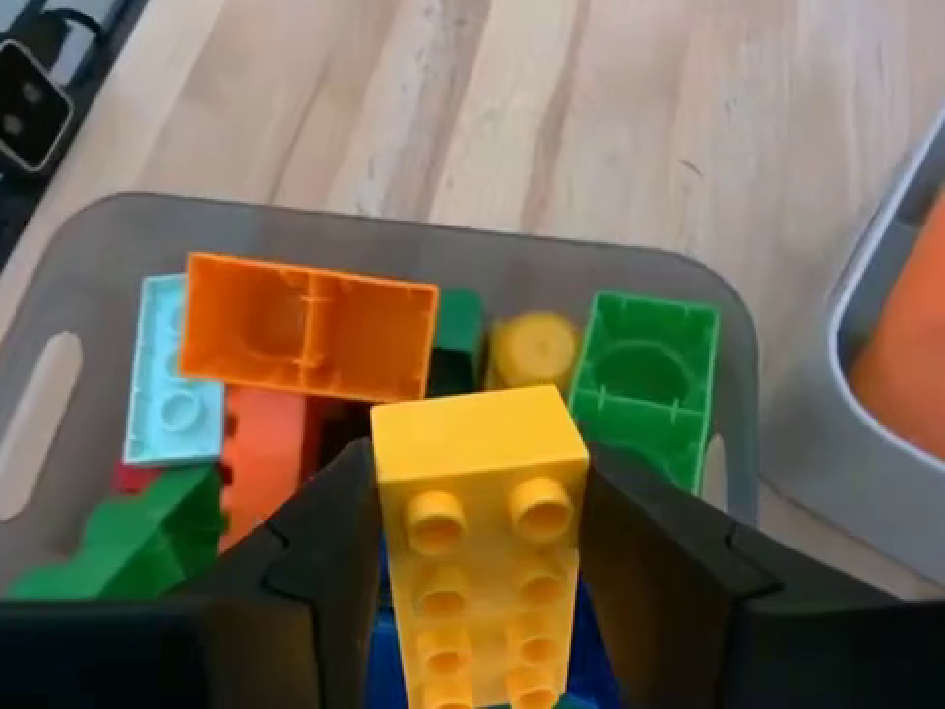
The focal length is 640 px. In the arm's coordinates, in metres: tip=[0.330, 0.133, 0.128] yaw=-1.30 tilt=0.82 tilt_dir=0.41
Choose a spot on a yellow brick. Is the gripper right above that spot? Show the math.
Yellow brick: at (479, 530)
Spot straight below the gripper: (474, 467)
Gap right in the picture ≈ 0.001 m
Gap up in the picture ≈ -0.012 m
Picture right, in the arm's axes = (cos(yaw), sin(yaw)) = (cos(-1.30), sin(-1.30)) = (0.267, -0.964)
Picture up, in the arm's axes = (-sin(yaw), cos(yaw)) = (0.964, 0.267)
Move = gap right × picture right + gap up × picture up = 0.001 × (0.267, -0.964) + (-0.012) × (0.964, 0.267) = (-0.011, -0.004) m
New position = tip + move = (0.330, 0.133) + (-0.011, -0.004) = (0.319, 0.129) m
Length of the move = √((-0.011)² + (-0.004)²) = 0.012 m
Lined up (within 0.02 m)? 0.012 < 0.02, so yes
